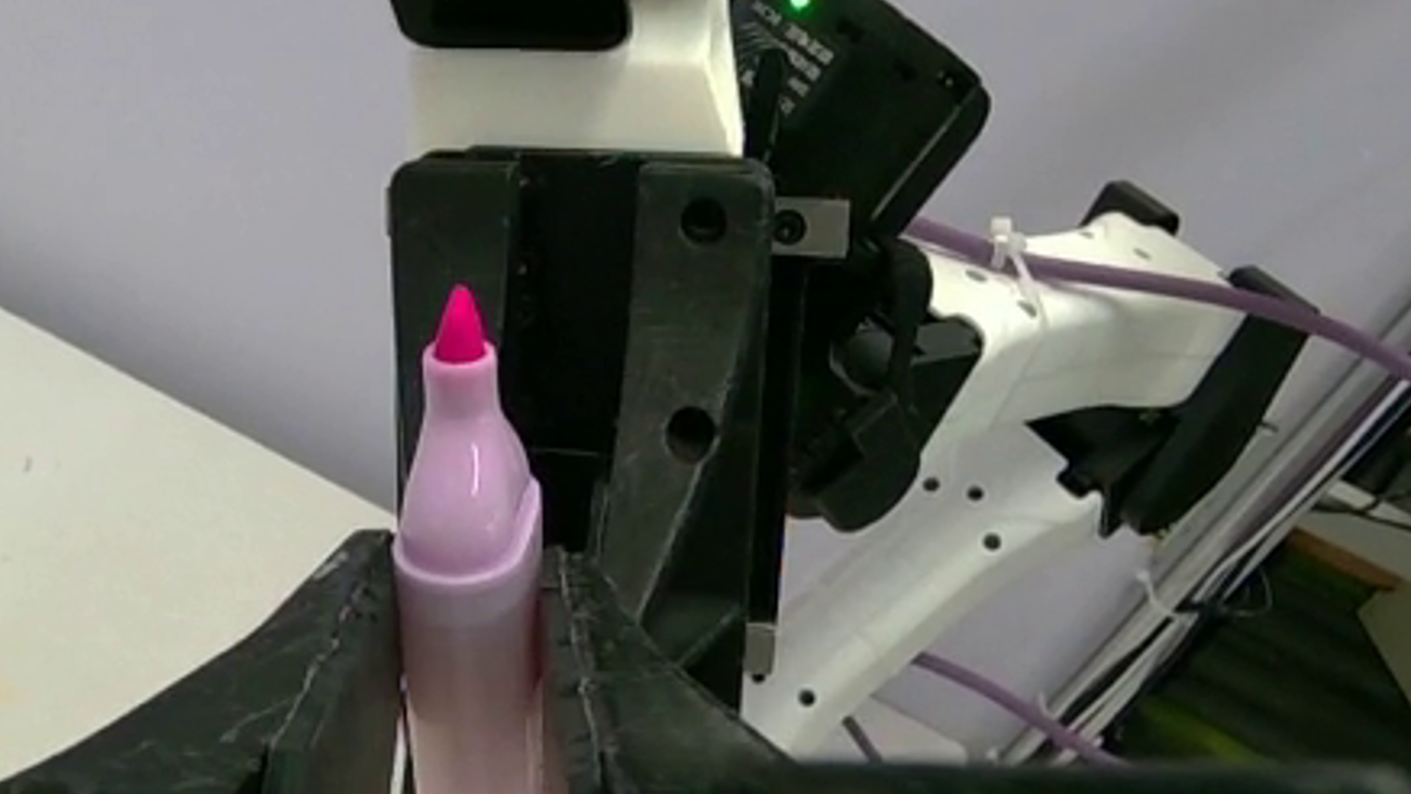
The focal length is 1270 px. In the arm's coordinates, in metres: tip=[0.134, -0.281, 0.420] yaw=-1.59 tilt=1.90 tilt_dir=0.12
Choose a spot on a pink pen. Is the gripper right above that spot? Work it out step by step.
Pink pen: at (473, 498)
Where the gripper would land: below the image
Gap right in the image ≈ -0.006 m
Gap up in the image ≈ -0.013 m, after correcting for the viewing angle (in raw pixels, the point is above the landing spot)
Image right, in the arm's axes = (cos(yaw), sin(yaw)) = (cos(-1.59), sin(-1.59)) = (-0.019, -1.000)
Image up, in the arm's axes = (-sin(yaw), cos(yaw)) = (1.000, -0.019)
Move = gap right × image right + gap up × image up = -0.006 × (-0.019, -1.000) + (-0.013) × (1.000, -0.019) = (-0.013, 0.006) m
Target = tip + move = (0.134, -0.281) + (-0.013, 0.006) = (0.121, -0.275) m
Distance to move = √((-0.013)² + 0.006²) = 0.014 m
Lined up (within 0.02 m)? 0.014 < 0.02, so yes
